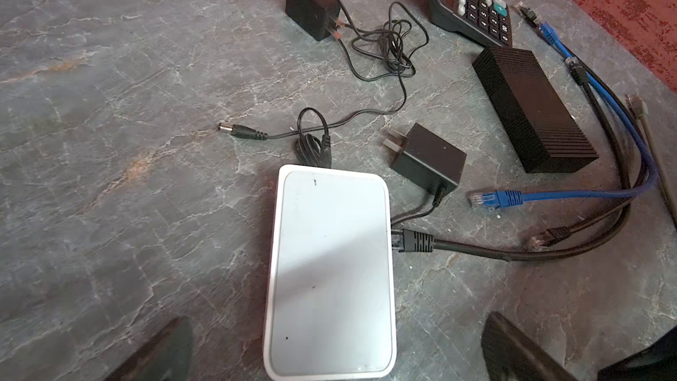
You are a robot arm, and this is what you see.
By how much, and which way, is the black calculator off to the side of the gripper?
right 0.170 m
How far ahead of the fingertips, in the direction they point, is the black calculator?
about 0.343 m
Based on the wrist camera, what up or down move of the end effector aligns it with the black calculator?
up 0.079 m
up/down in my cam frame to face the black adapter at [312, 5]
up
does the gripper need to shift right to line up with the black adapter at [312, 5]
Reply YES or NO.
NO
